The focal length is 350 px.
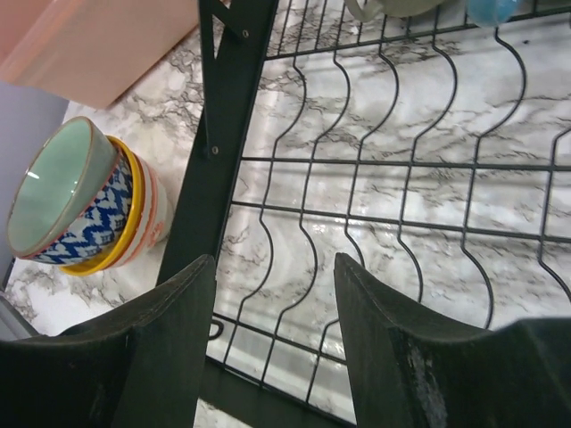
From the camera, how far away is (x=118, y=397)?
0.209 feet

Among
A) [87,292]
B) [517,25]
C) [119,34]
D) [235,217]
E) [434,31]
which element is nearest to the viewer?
[517,25]

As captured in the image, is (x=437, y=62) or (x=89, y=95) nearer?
(x=437, y=62)

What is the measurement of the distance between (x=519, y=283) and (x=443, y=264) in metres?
0.041

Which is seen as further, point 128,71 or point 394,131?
point 128,71

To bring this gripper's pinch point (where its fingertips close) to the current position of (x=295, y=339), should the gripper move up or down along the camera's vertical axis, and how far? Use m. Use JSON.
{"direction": "down", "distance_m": 0.072}

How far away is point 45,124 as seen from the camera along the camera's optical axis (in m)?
0.576

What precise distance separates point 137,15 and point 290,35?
16.5 centimetres

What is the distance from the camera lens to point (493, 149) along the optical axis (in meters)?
0.214

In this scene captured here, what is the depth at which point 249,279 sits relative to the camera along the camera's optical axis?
0.954 feet

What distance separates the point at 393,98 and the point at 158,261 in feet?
0.871

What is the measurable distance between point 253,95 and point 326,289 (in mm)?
166

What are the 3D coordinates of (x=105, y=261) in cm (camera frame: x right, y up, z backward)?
(-14.6, -3.7, -27.9)

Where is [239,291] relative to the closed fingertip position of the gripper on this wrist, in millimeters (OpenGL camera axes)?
(-34, -43, -144)

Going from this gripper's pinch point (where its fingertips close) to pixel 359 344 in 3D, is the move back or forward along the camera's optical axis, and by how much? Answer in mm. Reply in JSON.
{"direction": "back", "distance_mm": 54}

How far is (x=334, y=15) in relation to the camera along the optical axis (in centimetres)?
29.9

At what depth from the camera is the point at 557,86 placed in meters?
0.203

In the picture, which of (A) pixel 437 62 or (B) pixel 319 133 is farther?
(B) pixel 319 133

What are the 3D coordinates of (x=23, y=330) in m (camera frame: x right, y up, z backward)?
(-0.360, -0.156, -0.471)

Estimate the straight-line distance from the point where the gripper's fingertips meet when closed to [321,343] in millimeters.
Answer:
123

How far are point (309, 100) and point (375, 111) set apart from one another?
2.43 inches

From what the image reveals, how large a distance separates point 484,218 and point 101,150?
10.55 inches

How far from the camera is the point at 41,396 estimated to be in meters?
0.049

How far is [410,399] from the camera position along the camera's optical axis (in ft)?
0.198

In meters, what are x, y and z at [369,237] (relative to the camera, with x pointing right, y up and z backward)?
(0.057, -0.015, -0.244)

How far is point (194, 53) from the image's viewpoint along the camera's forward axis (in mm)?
393

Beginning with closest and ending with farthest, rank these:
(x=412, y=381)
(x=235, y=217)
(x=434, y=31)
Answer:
(x=412, y=381)
(x=434, y=31)
(x=235, y=217)
